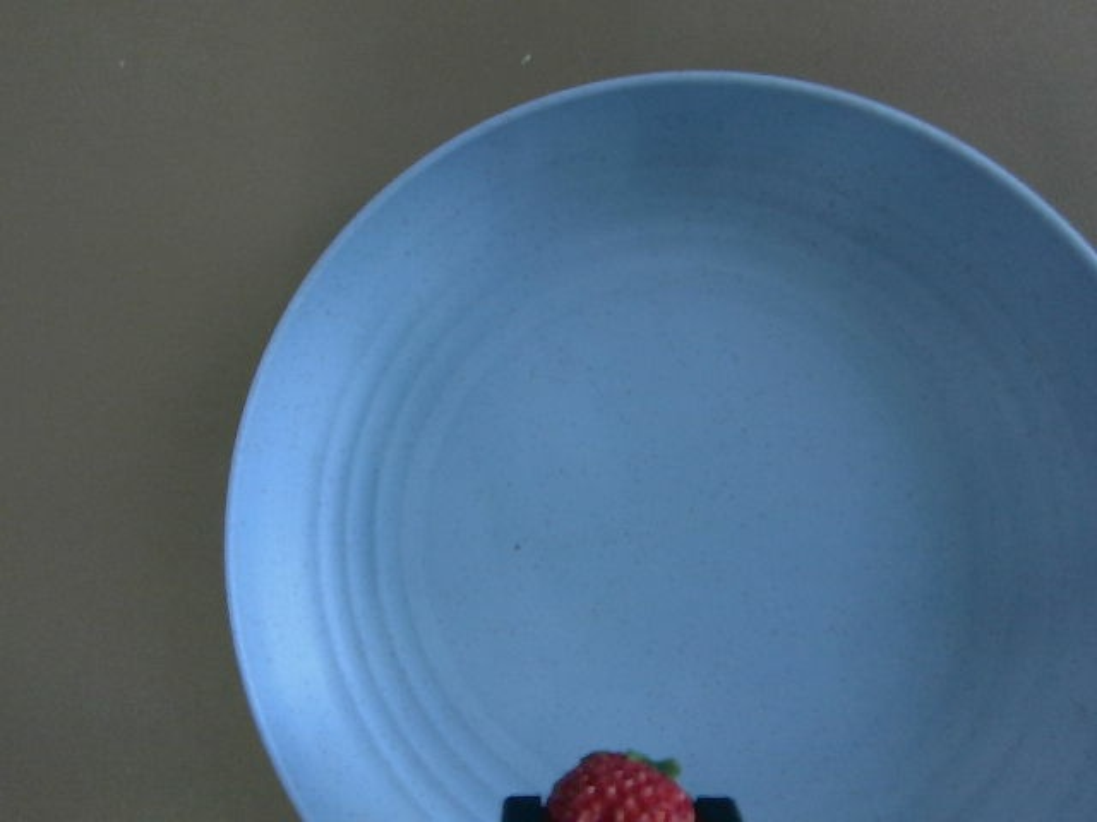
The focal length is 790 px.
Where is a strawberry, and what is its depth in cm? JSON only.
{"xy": [611, 786], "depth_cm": 13.0}
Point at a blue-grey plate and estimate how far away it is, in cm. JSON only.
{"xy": [669, 432], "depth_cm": 20.6}
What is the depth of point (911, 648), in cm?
18.8
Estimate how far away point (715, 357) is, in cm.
20.2
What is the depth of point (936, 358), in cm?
18.6
